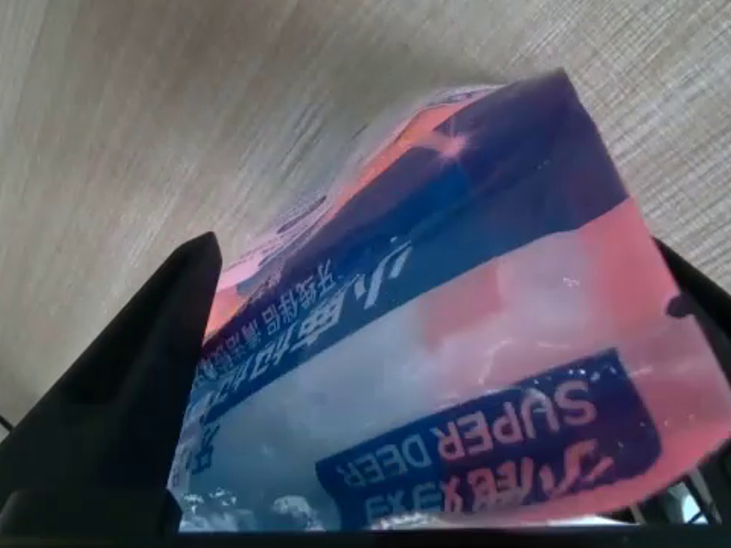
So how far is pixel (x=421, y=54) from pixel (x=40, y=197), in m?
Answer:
0.253 m
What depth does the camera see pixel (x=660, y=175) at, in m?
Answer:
0.180 m
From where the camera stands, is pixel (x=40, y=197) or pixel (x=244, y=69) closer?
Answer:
Pixel (x=244, y=69)
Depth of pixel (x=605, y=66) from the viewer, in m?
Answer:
0.173 m
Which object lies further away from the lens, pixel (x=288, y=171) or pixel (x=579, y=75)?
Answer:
Pixel (x=288, y=171)
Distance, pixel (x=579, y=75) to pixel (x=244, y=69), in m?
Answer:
0.140 m
